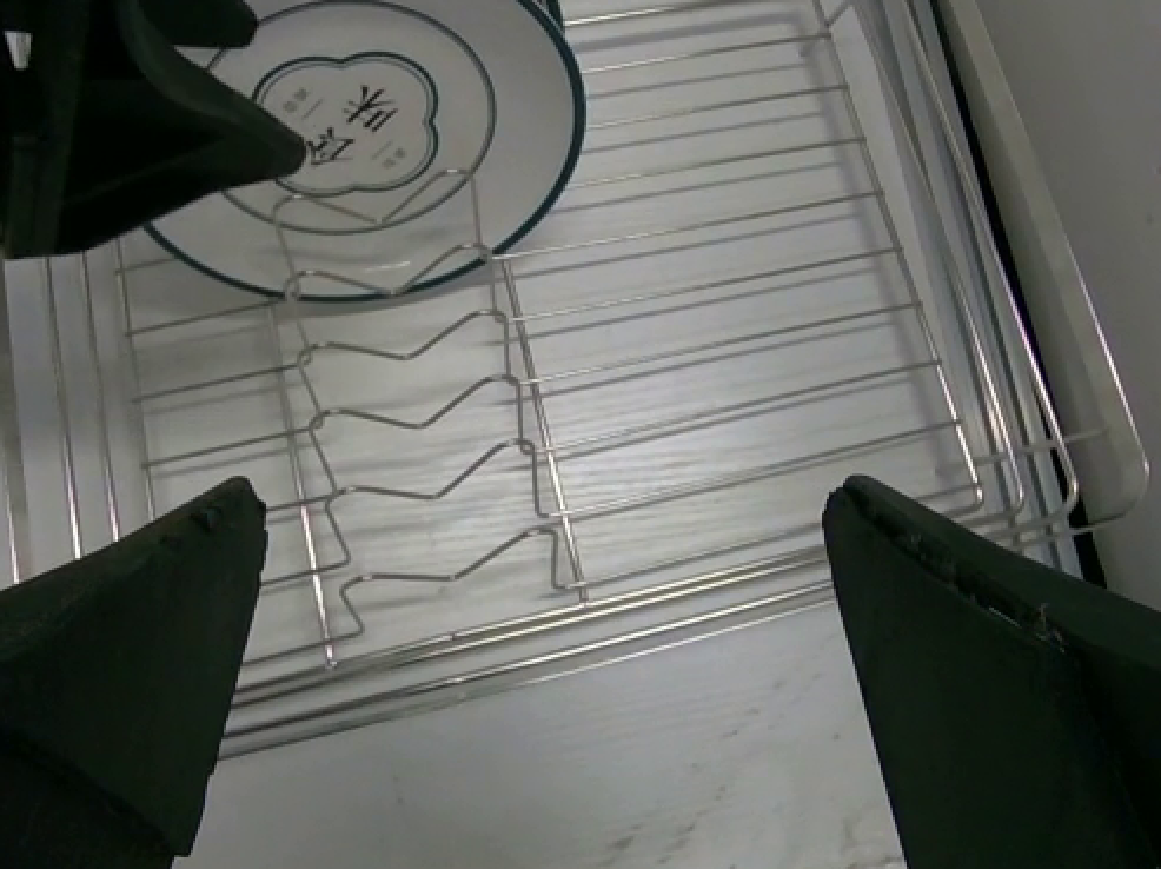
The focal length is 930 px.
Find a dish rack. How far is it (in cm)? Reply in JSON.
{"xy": [545, 467], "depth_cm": 42.6}
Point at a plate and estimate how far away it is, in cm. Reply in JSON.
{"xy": [425, 74], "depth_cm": 34.7}
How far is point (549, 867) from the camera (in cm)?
38.4
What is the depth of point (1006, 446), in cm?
45.1
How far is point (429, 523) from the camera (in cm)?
41.4
